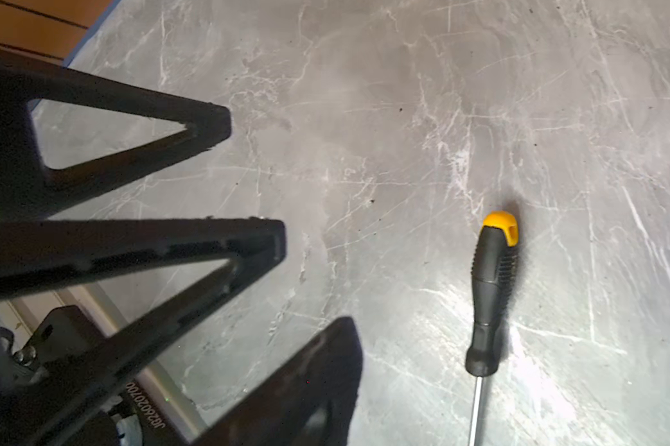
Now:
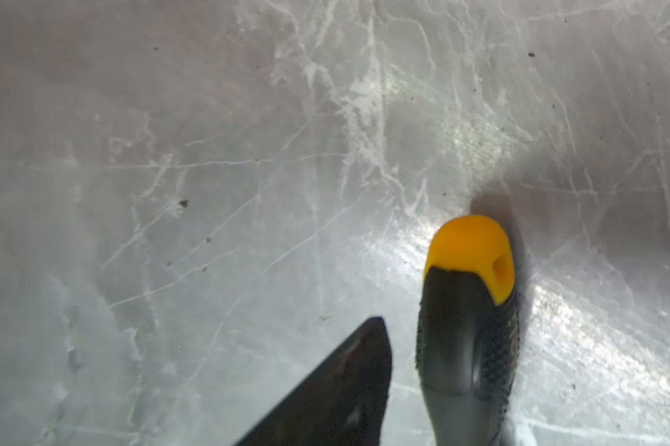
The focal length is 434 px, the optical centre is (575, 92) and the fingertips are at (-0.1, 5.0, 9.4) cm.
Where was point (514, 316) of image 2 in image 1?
[516, 259]
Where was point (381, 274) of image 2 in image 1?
[456, 242]
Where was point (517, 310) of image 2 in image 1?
[517, 264]
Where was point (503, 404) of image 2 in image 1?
[505, 311]
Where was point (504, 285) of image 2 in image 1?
[513, 239]
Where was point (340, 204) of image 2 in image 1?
[443, 206]
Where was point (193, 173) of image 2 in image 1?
[379, 187]
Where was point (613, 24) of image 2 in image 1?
[571, 134]
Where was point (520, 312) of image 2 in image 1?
[518, 266]
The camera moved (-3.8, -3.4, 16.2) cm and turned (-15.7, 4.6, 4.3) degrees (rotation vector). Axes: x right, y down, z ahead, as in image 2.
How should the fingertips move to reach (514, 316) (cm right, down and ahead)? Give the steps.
In image 1: (516, 259)
Lens distortion: small
Corrected for the turn = (516, 259) rotated by (15.7, -4.6, -4.3) degrees = (493, 139)
Disparity in y = 139 − 316 = -177 px
Pixels from centre = 139 − 92 = 47 px
Depth = (focal length × move down − pixels from centre × move ahead) ÷ disparity = (434 × (-3.4) − 47 × 16.2) ÷ (-177) = (-1475.6 − 761.4) ÷ (-177) = -2237 ÷ (-177) = 12.6 cm
Right of the camera ≈ -1.8 cm
Down from the camera ≈ 6.2 cm
Offset = (right, down, depth) − fingertips = (-1.8, 6.2, 12.6) − (-0.1, 5.0, 9.4) = (-1.7, 1.2, 3.2) cm
Between the fingers? no
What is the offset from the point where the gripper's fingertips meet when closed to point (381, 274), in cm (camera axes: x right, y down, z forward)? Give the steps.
In image 1: (456, 242)
Lens distortion: small
Corrected for the turn = (456, 242) rotated by (15.7, -4.6, -4.3) degrees = (432, 129)
Disparity in y = 129 − 274 = -145 px
Pixels from centre = 129 − 92 = 37 px
Depth = (focal length × move down − pixels from centre × move ahead) ÷ disparity = (434 × (-3.4) − 37 × 16.2) ÷ (-145) = (-1475.6 − 599.4) ÷ (-145) = -2075 ÷ (-145) = 14.3 cm
Right of the camera ≈ -6.4 cm
Down from the camera ≈ 5.7 cm
Offset = (right, down, depth) − fingertips = (-6.4, 5.7, 14.3) − (-0.1, 5.0, 9.4) = (-6.3, 0.7, 4.9) cm
Between the fingers? no
